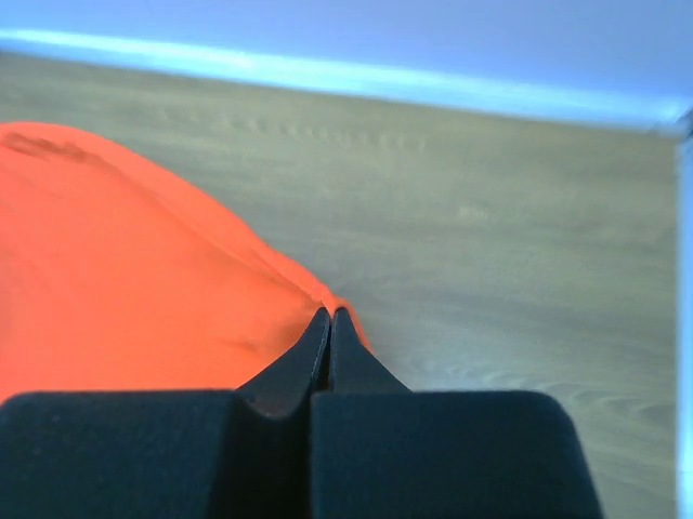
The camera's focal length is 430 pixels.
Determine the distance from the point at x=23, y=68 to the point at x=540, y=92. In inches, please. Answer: roughly 27.6 inches
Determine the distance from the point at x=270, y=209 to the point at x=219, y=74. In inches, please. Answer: roughly 9.4 inches
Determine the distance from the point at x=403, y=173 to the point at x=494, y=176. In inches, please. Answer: roughly 3.8 inches
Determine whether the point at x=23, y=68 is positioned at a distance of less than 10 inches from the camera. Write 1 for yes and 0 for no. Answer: 0
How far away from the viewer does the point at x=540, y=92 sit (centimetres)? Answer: roughly 50.1 centimetres
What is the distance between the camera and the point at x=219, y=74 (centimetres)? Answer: roughly 57.4 centimetres
